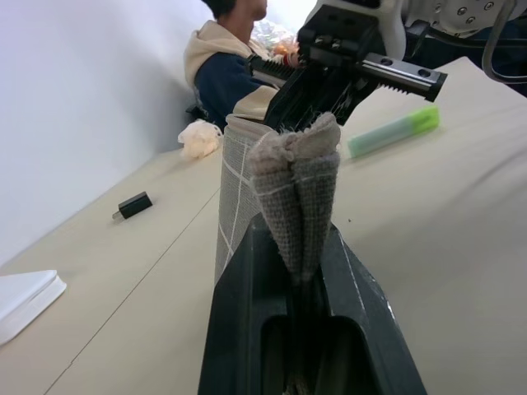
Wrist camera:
breadth of the green marker = 1.0 inches.
longest side of the green marker = 4.4 inches.
